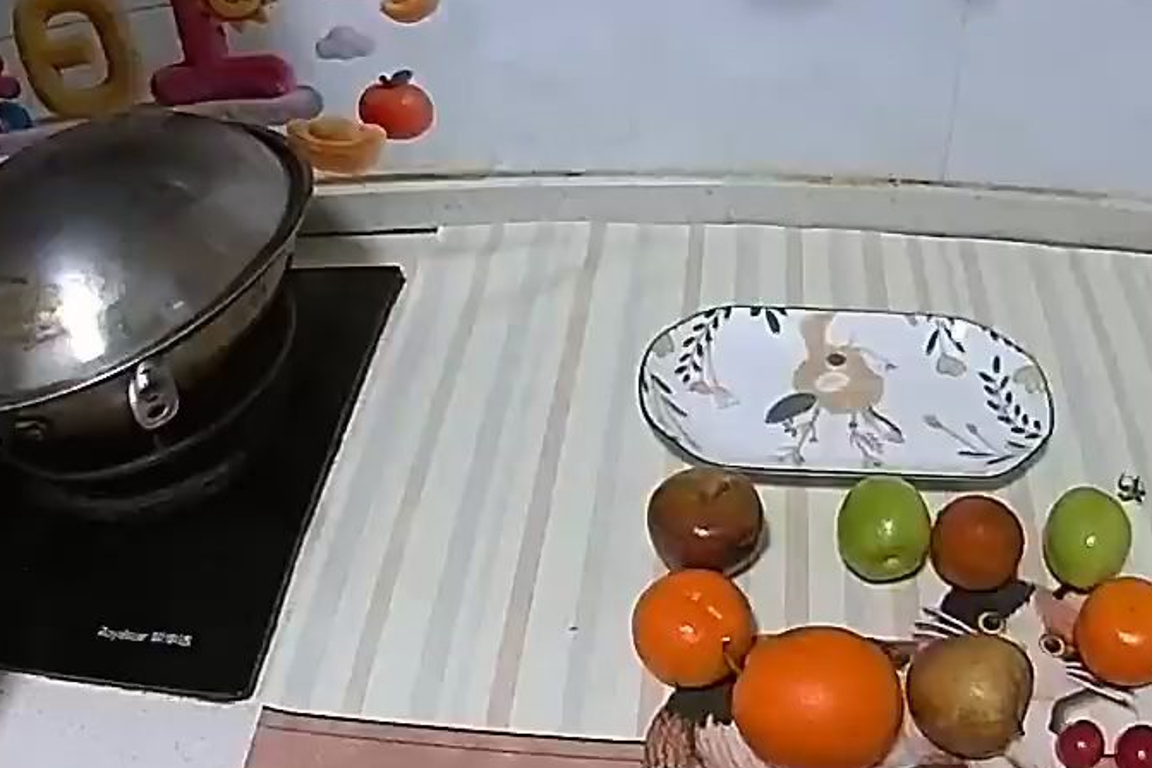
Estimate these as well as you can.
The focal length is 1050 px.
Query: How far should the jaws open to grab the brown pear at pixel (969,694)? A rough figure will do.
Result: 64 millimeters
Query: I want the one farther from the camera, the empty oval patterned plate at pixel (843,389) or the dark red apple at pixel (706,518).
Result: the empty oval patterned plate
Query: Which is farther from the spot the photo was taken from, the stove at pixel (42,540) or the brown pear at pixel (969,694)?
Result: the stove
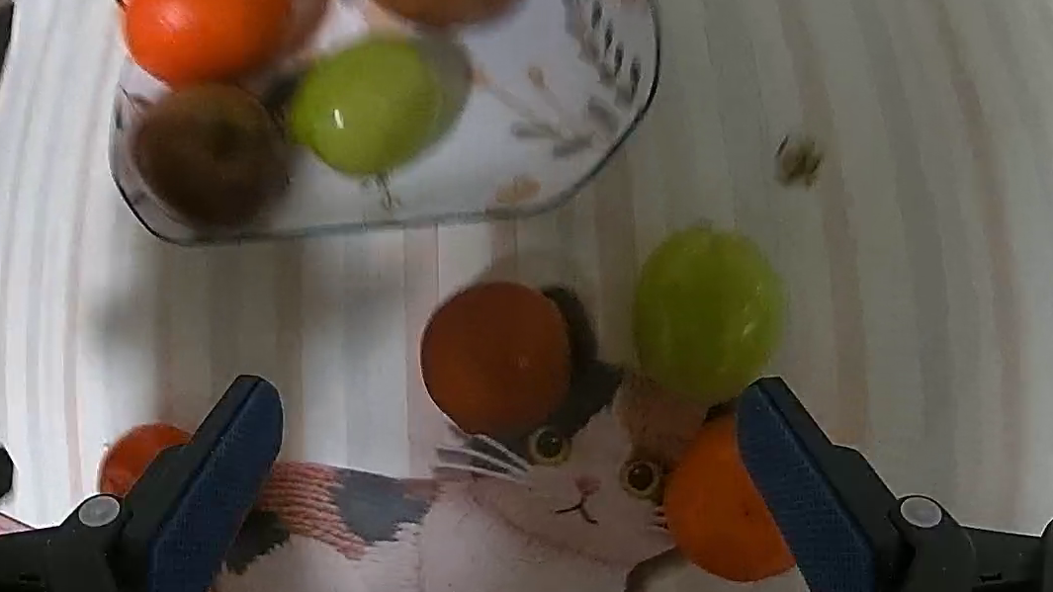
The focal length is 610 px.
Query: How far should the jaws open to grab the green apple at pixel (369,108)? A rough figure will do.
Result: 58 millimeters
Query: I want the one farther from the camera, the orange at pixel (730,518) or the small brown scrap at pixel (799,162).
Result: the small brown scrap
